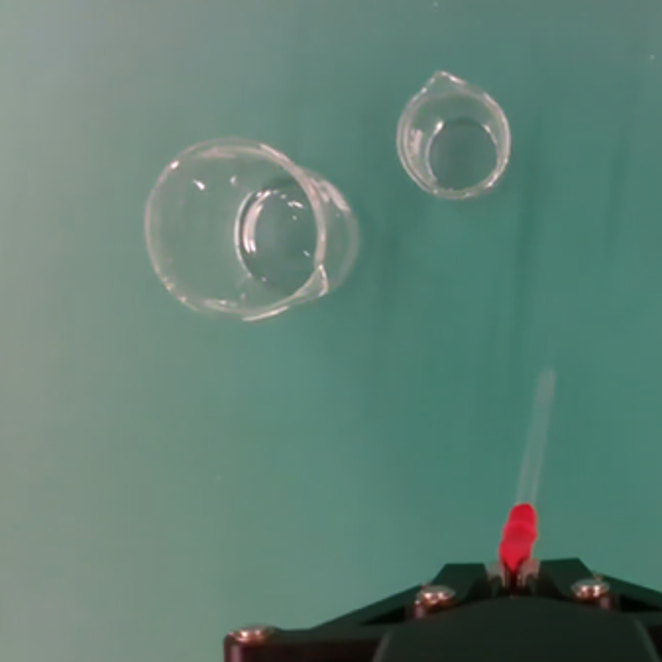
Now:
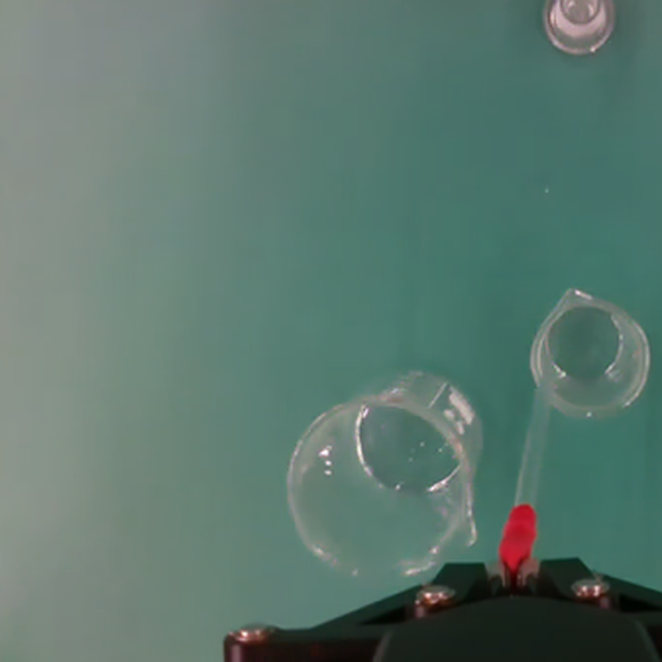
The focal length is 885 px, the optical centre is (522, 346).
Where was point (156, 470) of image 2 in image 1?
[40, 258]
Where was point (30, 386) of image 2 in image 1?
out of view
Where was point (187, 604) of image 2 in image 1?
[63, 395]
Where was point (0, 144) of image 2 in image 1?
out of view
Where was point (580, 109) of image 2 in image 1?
out of view
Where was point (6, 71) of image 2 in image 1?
out of view
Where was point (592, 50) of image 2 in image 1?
out of view
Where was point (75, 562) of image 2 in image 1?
out of view
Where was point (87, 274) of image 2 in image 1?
out of view
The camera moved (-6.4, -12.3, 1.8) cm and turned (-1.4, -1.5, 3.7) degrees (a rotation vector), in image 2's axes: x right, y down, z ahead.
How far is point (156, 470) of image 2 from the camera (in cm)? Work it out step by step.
Same point in image 1: (40, 258)
Lens distortion: small
Without the rotation = (40, 258) rotated by (1.4, 1.5, -3.7) degrees = (63, 268)
Parallax in y = 268 - 470 = -202 px
Pixels from centre = 268 - 346 = -78 px
Depth = (focal length * move down - pixels from centre * move ahead) / parallax = (885 * (-12.3) - (-78) * 1.8) / (-202) = (-10885.5 - (-140.4)) / (-202) = -10745.1 / (-202) = 53.2 cm
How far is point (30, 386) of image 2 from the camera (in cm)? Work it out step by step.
Same point in image 1: out of view, so can't triangulate
Estimated depth ≈ 53.0 cm
